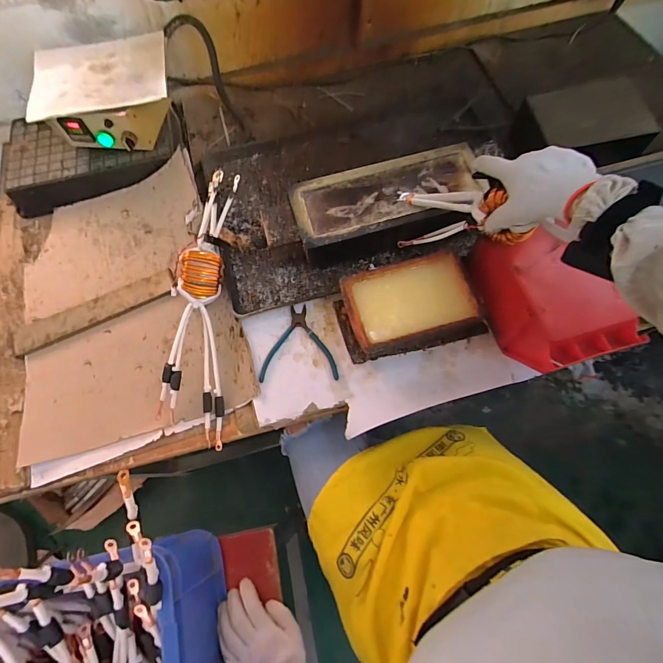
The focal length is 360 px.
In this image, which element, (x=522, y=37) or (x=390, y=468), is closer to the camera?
(x=390, y=468)

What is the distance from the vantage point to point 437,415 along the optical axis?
1468mm

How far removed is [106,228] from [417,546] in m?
0.822

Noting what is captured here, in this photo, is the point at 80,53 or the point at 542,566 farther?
the point at 80,53

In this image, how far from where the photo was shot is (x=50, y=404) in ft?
2.038

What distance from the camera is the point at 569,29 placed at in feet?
3.099

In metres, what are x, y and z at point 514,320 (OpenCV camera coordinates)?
(0.280, -0.017, 0.547)

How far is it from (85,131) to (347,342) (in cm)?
66.9

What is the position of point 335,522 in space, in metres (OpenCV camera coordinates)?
(0.006, 0.283, 0.529)

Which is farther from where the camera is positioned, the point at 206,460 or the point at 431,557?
the point at 206,460

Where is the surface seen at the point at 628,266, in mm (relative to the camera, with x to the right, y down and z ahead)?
(281, -61, 339)

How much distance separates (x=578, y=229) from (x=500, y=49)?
32.77 inches

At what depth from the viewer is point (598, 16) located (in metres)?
0.933

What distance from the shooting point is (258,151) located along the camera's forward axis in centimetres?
79.0

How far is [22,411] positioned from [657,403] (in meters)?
2.229

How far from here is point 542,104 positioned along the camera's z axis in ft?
2.305

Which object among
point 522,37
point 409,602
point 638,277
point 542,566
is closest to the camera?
point 542,566

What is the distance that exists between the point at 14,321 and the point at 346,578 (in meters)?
0.749

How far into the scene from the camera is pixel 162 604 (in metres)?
0.401

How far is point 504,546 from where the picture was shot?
1.404ft

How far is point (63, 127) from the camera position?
2.318 feet

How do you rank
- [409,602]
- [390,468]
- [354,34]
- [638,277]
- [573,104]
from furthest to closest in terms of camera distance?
[354,34]
[573,104]
[390,468]
[409,602]
[638,277]

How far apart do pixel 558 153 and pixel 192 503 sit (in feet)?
4.654
